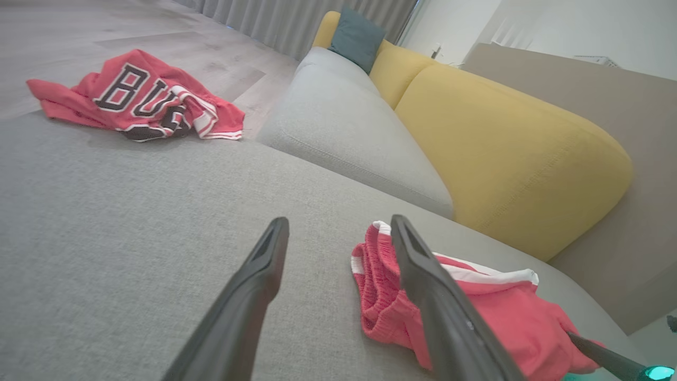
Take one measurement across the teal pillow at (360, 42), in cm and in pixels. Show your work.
True span ≈ 43.1 cm
Edge pixels: (336, 27), (376, 52)
Span in pixels = √((376 - 336)² + (52 - 27)²) = 47 px
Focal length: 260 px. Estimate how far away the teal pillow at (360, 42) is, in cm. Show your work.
Distance = focal length · true span / span in pixels = 260 · 43.1 / 47 = 238.4 cm
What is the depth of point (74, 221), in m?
0.183
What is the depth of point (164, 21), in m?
2.048
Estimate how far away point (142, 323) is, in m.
0.156
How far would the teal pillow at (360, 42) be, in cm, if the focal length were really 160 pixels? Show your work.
Distance = focal length · true span / span in pixels = 160 · 43.1 / 47 = 146.7 cm
